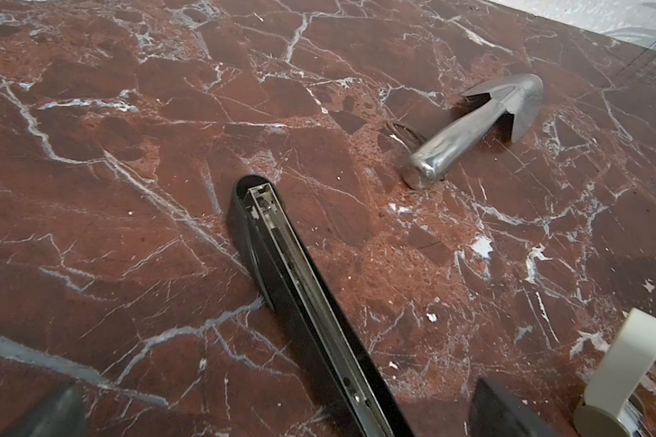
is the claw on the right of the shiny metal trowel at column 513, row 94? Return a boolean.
false
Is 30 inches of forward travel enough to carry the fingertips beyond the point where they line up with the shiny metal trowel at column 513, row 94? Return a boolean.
true
